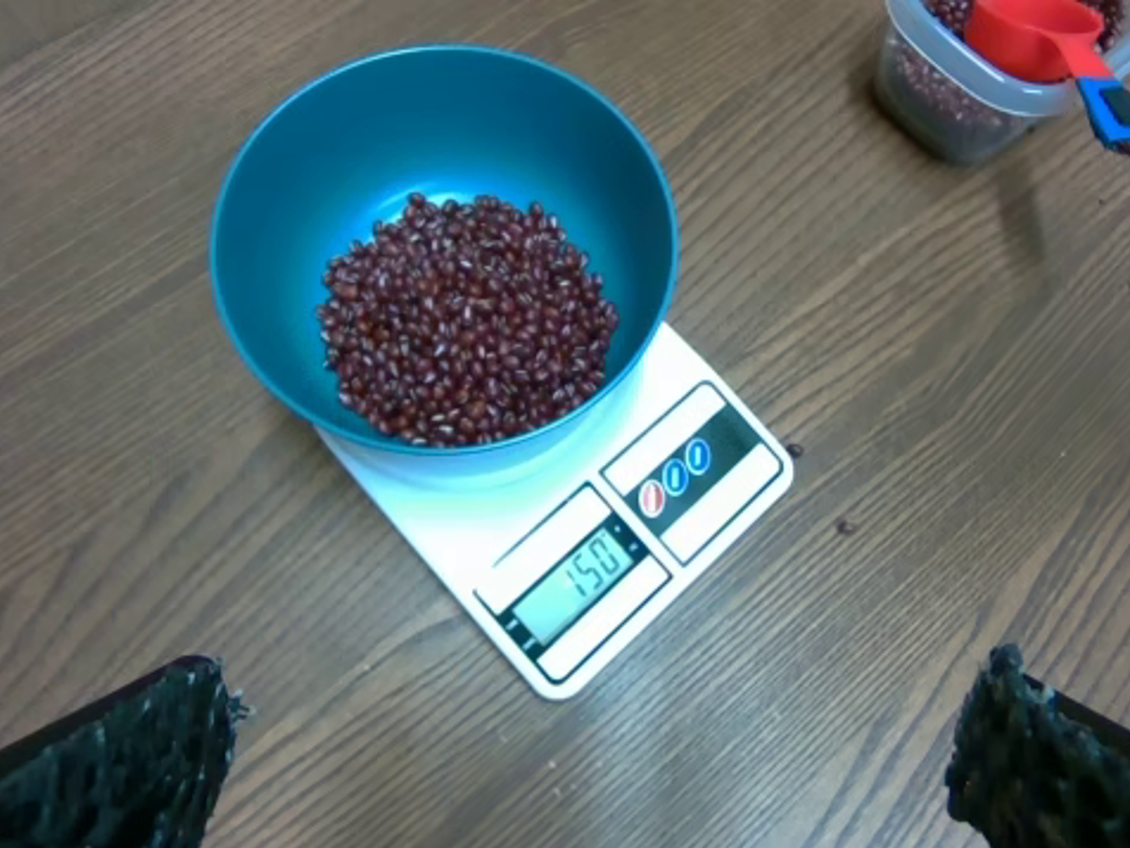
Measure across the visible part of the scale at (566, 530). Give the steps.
True size ≈ 15.0 cm
Edge pixels: (438, 572), (692, 350)
Size in the image = √((692 - 438)² + (572 - 350)²) = 337 px
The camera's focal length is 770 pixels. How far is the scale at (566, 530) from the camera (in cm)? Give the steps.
Distance = focal length · true size / size in the image = 770 · 15.0 / 337 = 34.3 cm
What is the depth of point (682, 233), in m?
0.408
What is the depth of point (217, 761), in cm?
9.4
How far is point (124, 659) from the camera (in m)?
0.318
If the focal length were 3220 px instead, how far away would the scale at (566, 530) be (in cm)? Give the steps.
Distance = focal length · true size / size in the image = 3220 · 15.0 / 337 = 143.3 cm
